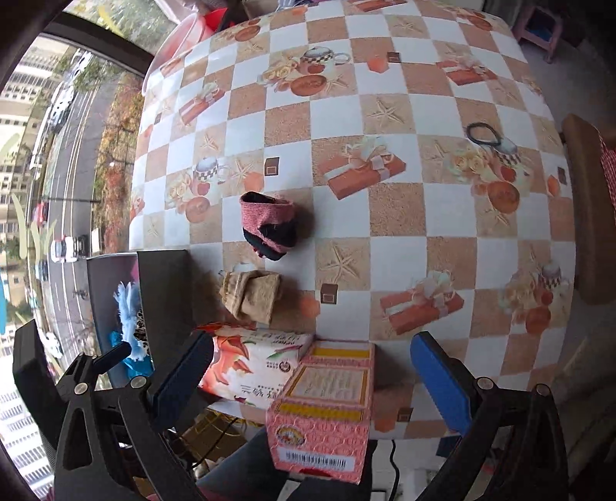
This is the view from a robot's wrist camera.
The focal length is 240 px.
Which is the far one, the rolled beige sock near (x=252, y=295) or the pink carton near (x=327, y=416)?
the rolled beige sock
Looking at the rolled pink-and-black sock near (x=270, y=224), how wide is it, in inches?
2.5 inches
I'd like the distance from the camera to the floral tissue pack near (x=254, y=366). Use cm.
24.4 centimetres
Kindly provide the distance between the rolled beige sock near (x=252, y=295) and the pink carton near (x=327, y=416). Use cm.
16.7 centimetres
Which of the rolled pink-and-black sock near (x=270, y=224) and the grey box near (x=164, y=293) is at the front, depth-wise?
the rolled pink-and-black sock
